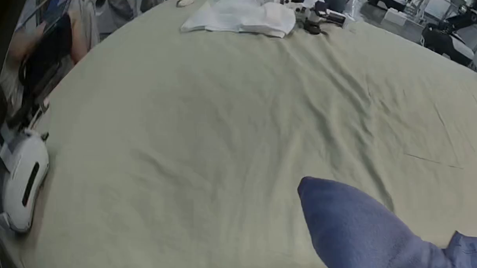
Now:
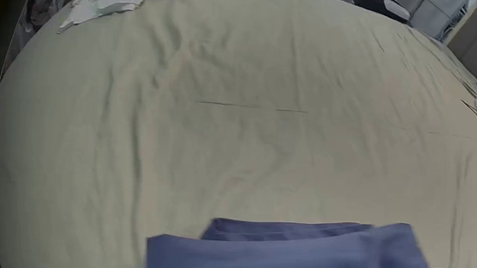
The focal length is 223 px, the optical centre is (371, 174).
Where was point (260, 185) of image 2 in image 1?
[456, 215]
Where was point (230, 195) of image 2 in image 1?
[445, 220]
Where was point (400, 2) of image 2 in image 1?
[465, 40]
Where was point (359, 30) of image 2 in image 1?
[463, 91]
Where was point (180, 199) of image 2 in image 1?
[420, 221]
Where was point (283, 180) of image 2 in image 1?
[465, 213]
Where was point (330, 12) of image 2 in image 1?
[439, 71]
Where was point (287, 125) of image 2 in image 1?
[458, 178]
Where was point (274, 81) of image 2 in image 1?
[440, 143]
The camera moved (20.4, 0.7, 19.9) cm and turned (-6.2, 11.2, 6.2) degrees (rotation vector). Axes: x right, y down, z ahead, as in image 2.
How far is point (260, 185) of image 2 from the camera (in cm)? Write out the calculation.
Same point in image 1: (456, 215)
Lens distortion: too large to triangulate
Estimated depth ≈ 22.2 cm
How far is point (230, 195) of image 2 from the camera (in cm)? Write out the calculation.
Same point in image 1: (445, 220)
Lens distortion: too large to triangulate
Estimated depth ≈ 19.8 cm
